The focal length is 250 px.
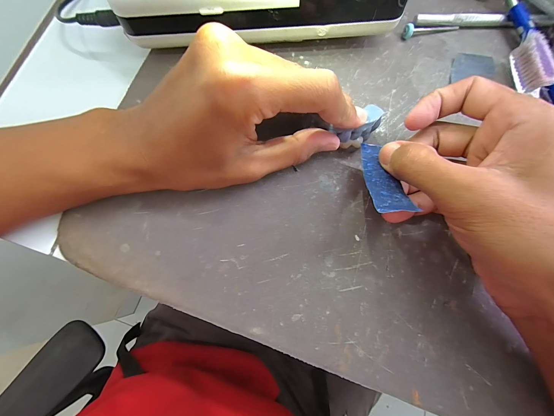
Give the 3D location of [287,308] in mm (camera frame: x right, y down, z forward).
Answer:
(7, 64, 157)

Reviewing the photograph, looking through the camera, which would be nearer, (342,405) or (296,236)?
(296,236)

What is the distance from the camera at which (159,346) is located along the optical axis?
38.3 cm

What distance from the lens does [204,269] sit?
6.42 inches

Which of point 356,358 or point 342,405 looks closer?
point 356,358

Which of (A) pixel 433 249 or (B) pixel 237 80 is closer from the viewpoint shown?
(B) pixel 237 80

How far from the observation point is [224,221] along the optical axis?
171 mm

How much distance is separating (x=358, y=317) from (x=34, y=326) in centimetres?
68.0

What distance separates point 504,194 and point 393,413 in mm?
1016

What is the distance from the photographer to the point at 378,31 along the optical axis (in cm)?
17.6

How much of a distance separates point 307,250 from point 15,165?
171mm

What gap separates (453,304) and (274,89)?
0.167 meters

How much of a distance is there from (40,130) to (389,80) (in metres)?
0.237

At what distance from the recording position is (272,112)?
113 mm

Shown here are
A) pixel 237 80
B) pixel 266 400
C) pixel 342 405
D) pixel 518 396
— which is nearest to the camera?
pixel 237 80

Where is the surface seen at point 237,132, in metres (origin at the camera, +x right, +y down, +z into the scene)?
(-0.019, -0.037, 0.121)

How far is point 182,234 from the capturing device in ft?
0.551

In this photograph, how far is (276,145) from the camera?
148 mm

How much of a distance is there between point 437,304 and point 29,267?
623mm

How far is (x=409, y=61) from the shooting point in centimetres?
19.6

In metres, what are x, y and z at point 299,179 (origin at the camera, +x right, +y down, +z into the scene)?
(0.016, -0.020, 0.176)

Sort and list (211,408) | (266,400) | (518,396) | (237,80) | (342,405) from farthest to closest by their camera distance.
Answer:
(342,405) > (266,400) > (211,408) > (518,396) > (237,80)

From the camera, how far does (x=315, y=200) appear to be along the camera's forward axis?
17.2cm
